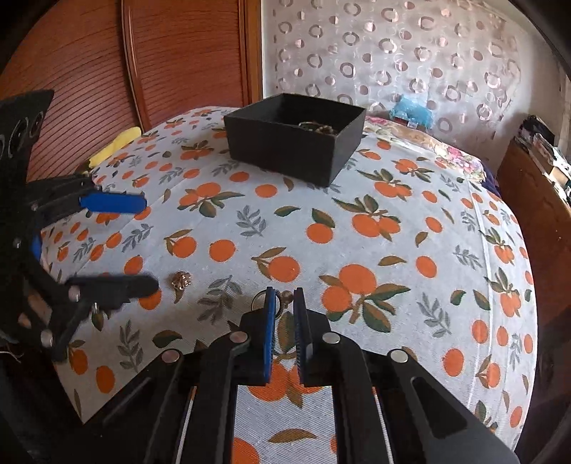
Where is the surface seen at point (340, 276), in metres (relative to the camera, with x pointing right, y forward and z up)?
(0.039, 0.148, -0.025)

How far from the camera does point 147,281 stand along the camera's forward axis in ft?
0.323

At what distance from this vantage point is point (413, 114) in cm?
139.2

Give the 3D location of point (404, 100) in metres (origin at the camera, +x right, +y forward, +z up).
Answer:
(1.039, 1.399, 1.211)

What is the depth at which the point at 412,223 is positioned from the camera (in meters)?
0.180

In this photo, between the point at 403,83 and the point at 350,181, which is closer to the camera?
the point at 350,181

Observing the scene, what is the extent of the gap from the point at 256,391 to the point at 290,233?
0.117 meters

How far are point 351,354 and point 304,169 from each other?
0.176m

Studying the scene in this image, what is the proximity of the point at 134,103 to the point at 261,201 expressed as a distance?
90.4cm

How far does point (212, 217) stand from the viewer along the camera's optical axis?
18.5 cm

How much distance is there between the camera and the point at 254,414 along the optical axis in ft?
0.301

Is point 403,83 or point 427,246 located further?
point 403,83

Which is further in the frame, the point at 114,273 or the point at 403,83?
the point at 403,83

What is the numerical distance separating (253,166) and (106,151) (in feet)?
1.863

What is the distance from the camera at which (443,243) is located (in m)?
0.165

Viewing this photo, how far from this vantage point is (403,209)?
0.192m

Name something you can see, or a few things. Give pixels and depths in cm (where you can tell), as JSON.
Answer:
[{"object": "patterned curtain", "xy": [392, 53]}, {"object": "hoop", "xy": [280, 298]}, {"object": "wooden sliding door", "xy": [160, 57]}, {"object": "yellow cloth", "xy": [114, 146], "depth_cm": 46.6}]

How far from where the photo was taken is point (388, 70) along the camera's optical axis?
1.279 m
